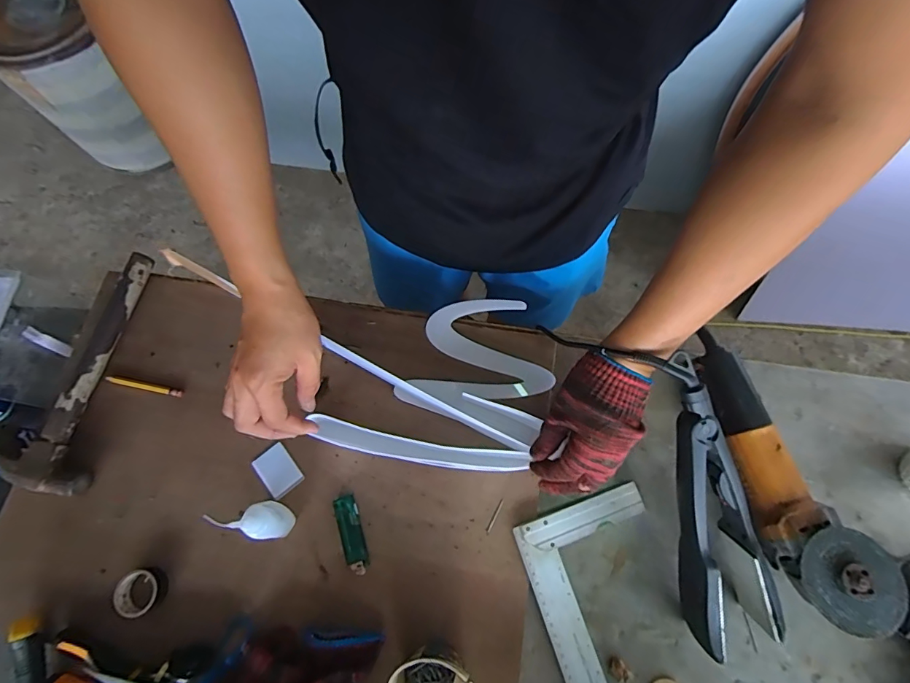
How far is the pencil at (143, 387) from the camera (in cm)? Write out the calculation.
Opposite edges: (104, 377), (182, 394)
Actual span parallel to the image plane ~ 9.8 cm
Apparent span = sqrt((182 - 104)**2 + (394 - 377)**2) = 80 px
Focal length ~ 450 px
Depth = focal length * actual span / apparent span = 450 * 9.8 / 80 = 55.1 cm
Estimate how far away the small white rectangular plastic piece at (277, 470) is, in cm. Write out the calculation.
Opposite edges: (264, 451), (291, 490)
Actual span parallel to the image plane ~ 5.4 cm
Apparent span = sqrt((291 - 264)**2 + (490 - 451)**2) = 47 px
Depth = focal length * actual span / apparent span = 450 * 5.4 / 47 = 51.7 cm
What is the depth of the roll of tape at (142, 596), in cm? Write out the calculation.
Opposite edges: (112, 593), (165, 593)
Actual span parallel to the image plane ~ 5.7 cm
Apparent span = 165 - 112 = 53 px
Depth = focal length * actual span / apparent span = 450 * 5.7 / 53 = 48.4 cm
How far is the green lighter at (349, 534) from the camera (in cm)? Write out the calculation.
Opposite edges: (342, 493), (361, 575)
Actual span parallel to the image plane ~ 9.2 cm
Apparent span = sqrt((361 - 342)**2 + (575 - 493)**2) = 84 px
Depth = focal length * actual span / apparent span = 450 * 9.2 / 84 = 49.3 cm
